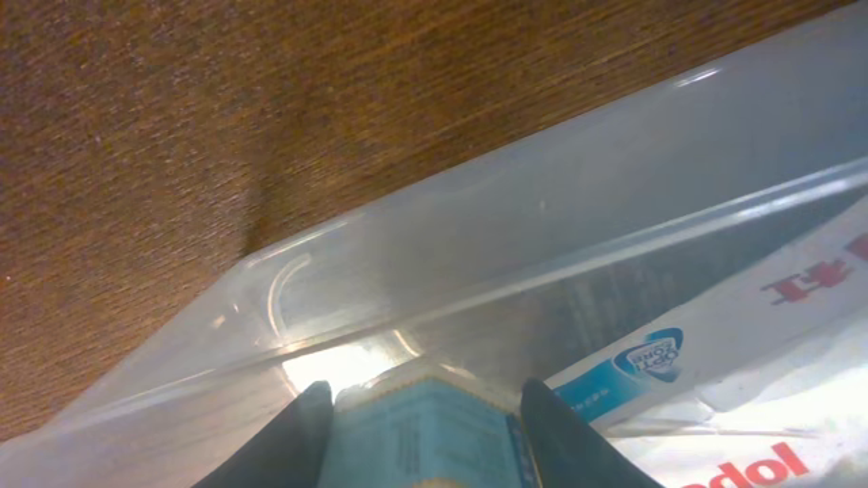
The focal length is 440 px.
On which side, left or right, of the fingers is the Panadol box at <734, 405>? Right
